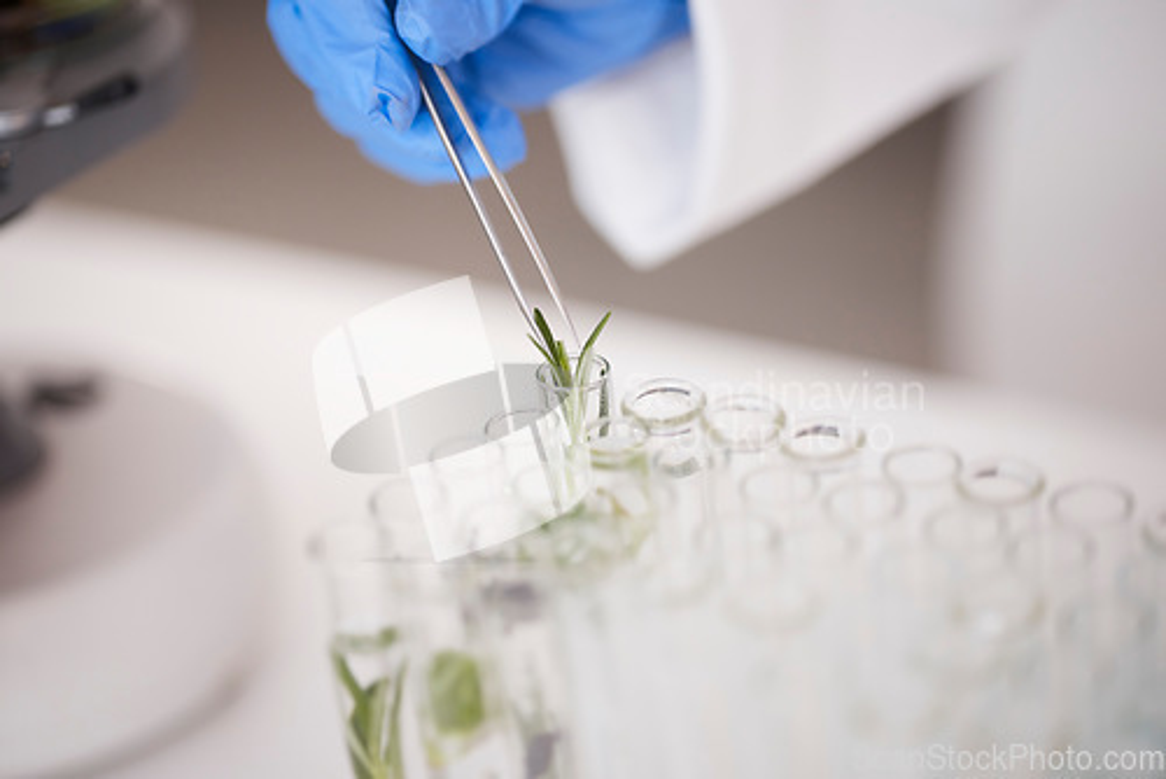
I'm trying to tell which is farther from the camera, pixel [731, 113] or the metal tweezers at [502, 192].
That would be pixel [731, 113].
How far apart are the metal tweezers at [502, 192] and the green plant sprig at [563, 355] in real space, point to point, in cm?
It comes to 3.8 centimetres.
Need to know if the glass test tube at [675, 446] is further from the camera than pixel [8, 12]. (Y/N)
N
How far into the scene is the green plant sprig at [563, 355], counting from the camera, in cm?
Roughly 42.6 centimetres.
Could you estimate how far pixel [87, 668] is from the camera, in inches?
Pixel [87, 668] sits about 22.6 inches away.
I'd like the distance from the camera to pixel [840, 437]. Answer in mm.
It's 468 millimetres away.
